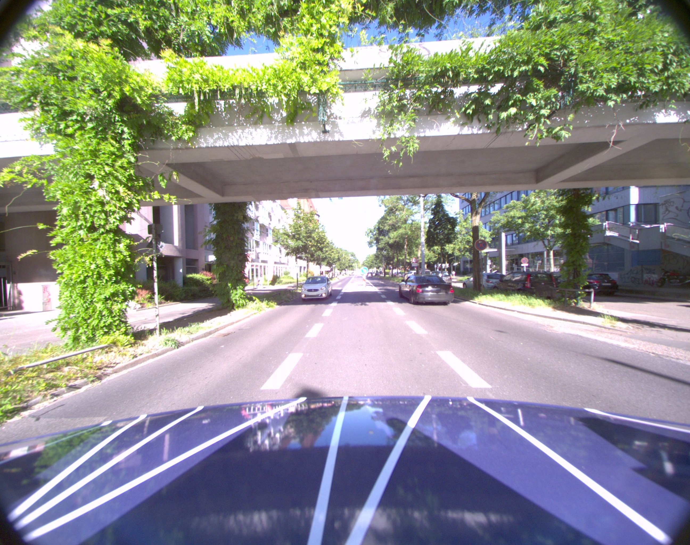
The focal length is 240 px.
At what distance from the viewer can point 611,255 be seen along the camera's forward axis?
1056 inches

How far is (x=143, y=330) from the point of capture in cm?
749

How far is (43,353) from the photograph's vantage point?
4.74 meters

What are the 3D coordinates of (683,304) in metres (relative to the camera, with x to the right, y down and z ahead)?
(16.67, 1.45, 11.98)

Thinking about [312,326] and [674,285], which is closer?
[312,326]

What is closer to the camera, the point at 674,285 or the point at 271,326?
the point at 271,326

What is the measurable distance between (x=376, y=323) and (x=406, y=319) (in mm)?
1398

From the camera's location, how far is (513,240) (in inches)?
1724

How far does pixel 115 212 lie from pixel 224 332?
4.38 meters

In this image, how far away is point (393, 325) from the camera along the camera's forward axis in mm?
7794

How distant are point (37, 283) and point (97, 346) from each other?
10.9 metres

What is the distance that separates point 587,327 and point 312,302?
11681mm

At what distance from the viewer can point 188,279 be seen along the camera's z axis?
17923 millimetres

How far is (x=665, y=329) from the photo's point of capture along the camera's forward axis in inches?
280

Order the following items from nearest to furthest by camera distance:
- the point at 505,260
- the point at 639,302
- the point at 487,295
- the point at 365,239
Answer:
the point at 487,295 < the point at 639,302 < the point at 505,260 < the point at 365,239

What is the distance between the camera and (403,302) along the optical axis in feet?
43.1

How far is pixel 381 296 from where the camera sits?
16.3 metres

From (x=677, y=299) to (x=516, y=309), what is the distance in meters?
10.9

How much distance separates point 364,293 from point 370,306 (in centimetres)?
677

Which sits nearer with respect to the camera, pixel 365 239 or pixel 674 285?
pixel 674 285

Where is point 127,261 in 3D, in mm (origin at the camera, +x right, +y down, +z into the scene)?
(-4846, -310, 5364)

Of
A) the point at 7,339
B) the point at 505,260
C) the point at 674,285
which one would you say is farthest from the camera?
the point at 505,260

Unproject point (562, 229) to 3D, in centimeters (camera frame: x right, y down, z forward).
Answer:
(897, -189, 1004)
